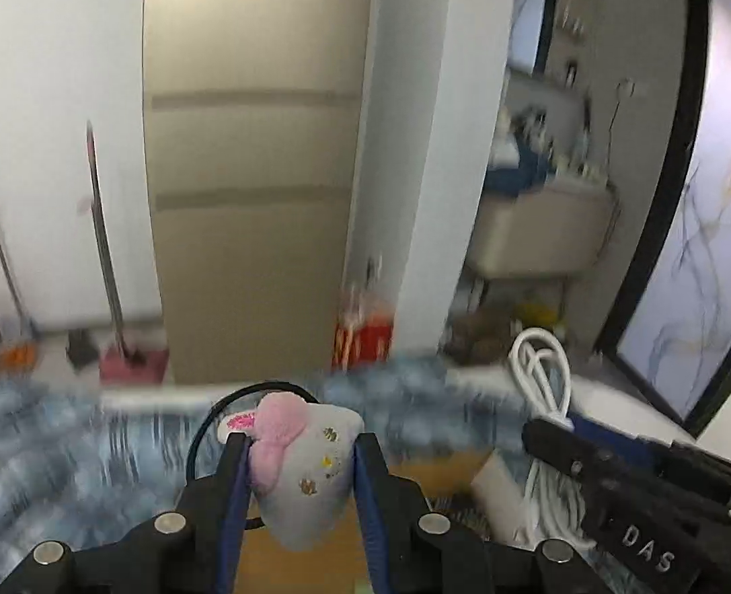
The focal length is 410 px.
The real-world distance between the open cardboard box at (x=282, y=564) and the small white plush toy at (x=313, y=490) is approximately 20 cm.
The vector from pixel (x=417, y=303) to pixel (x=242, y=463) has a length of 141 cm.
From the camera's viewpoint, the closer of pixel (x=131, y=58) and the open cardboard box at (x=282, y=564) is the open cardboard box at (x=282, y=564).
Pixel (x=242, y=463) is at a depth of 10 cm.
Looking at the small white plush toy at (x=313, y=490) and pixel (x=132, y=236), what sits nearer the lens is the small white plush toy at (x=313, y=490).
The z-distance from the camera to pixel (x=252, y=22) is 75 cm.
